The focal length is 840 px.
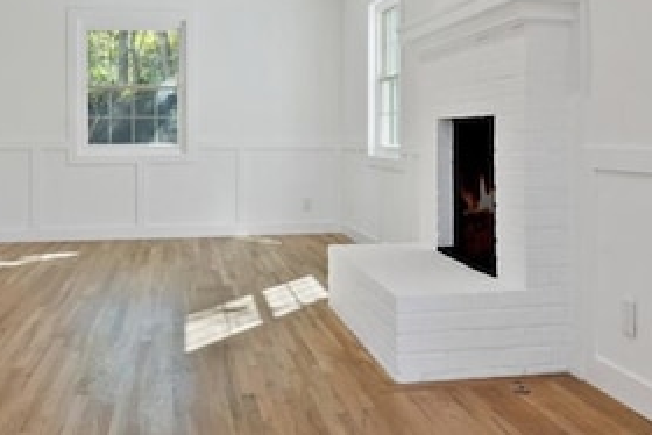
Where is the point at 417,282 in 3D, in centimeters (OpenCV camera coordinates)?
(40, 27, 360)

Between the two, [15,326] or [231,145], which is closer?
[15,326]

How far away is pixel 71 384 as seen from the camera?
3.41 metres

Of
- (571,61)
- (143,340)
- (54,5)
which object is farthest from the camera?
(54,5)

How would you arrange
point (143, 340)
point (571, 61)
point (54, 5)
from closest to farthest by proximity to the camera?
point (571, 61) < point (143, 340) < point (54, 5)

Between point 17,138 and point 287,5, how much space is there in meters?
2.86

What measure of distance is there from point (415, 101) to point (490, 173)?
1.63m

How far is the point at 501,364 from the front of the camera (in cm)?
338

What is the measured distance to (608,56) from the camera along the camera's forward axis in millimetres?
3049

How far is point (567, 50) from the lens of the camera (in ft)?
10.8

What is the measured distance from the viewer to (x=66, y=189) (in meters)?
7.97

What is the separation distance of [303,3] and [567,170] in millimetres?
5359

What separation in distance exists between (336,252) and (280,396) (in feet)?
4.98

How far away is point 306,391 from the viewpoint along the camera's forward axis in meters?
3.25

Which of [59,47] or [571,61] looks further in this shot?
[59,47]

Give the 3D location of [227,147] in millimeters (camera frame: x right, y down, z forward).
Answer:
(-964, -698, 8200)

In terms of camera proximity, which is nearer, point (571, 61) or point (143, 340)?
point (571, 61)

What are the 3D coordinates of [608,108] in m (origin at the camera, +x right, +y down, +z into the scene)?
(1.06, -0.41, 3.06)

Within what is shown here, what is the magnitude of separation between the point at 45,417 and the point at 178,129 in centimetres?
542

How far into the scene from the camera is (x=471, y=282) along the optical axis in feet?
11.8

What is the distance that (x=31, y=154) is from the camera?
790cm

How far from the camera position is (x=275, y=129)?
8281mm

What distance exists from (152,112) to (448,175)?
4.36 m
